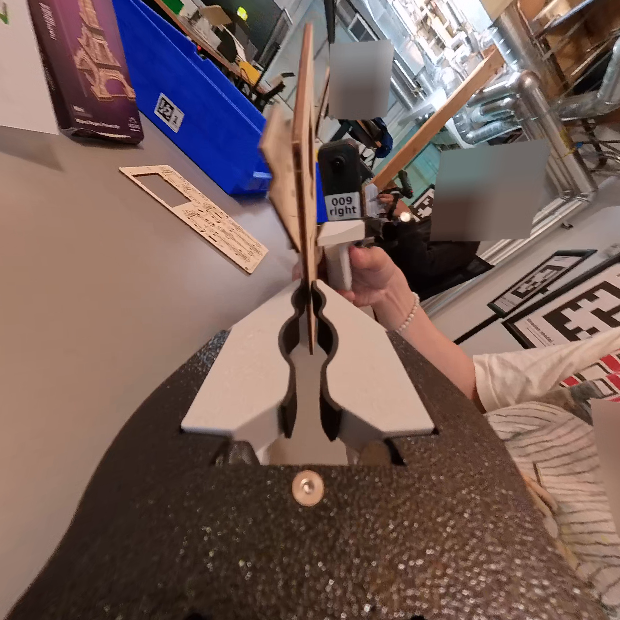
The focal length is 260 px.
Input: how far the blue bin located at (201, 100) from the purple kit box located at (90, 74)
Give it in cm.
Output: 14.3 centimeters
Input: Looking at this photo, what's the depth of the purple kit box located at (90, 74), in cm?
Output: 24.7 centimeters
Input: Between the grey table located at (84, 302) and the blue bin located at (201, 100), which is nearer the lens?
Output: the grey table
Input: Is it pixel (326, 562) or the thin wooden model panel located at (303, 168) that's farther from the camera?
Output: the thin wooden model panel located at (303, 168)
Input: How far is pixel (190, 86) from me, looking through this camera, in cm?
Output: 35.6 centimeters
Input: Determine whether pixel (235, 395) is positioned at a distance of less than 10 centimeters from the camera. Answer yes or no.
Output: yes
